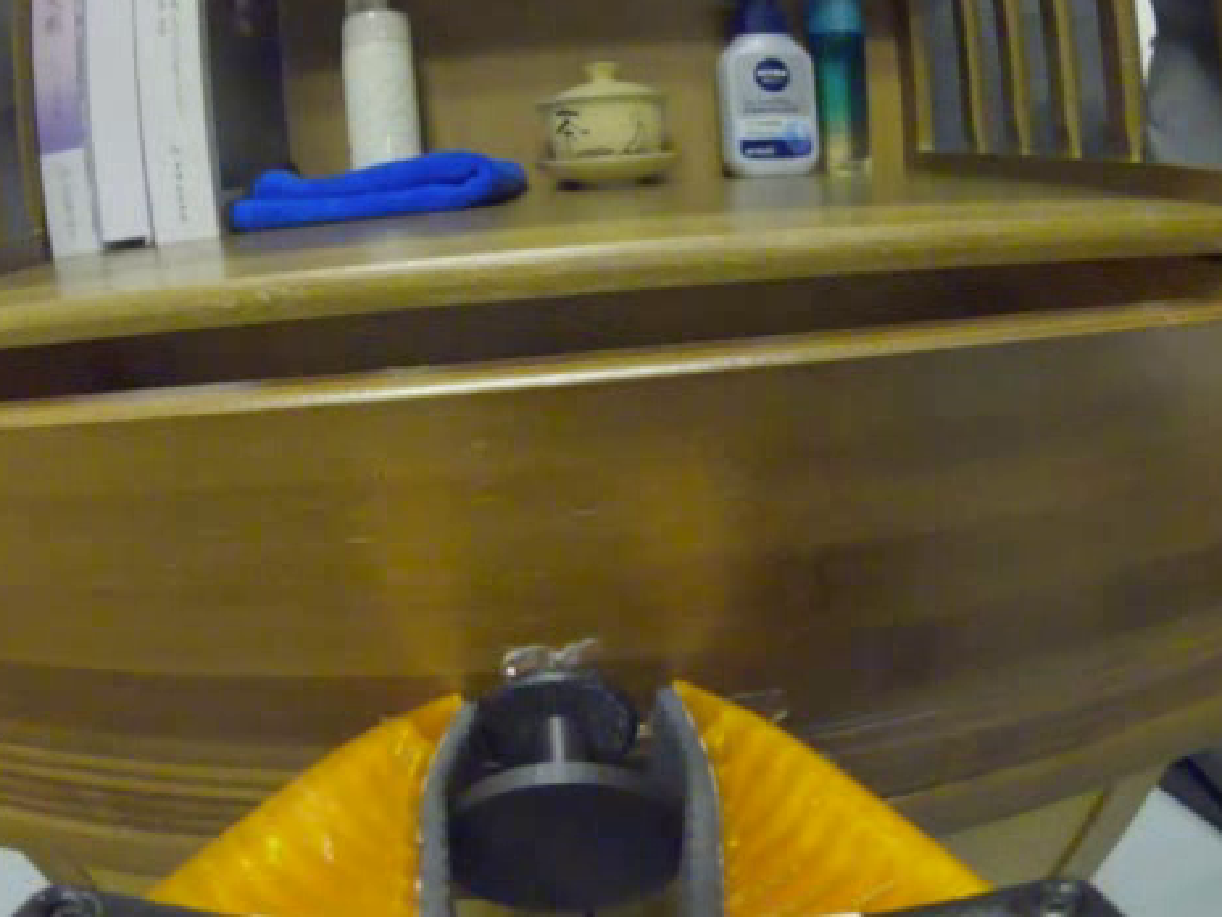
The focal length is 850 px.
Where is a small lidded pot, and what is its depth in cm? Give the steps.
Position in the image: (604, 122)
Endpoints: (541, 128), (670, 119)
Size in the image = √((670 - 541)² + (128 - 119)²) = 129 px
True size ≈ 7.4 cm
Distance from the camera = focal length × true size / size in the image = 850 × 7.4 / 129 = 48.8 cm
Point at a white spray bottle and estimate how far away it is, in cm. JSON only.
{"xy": [380, 59], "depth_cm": 47.4}
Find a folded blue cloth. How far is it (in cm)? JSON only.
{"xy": [377, 188], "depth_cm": 40.4}
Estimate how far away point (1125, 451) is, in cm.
13.9
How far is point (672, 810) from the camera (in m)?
0.102
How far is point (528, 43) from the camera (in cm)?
51.5
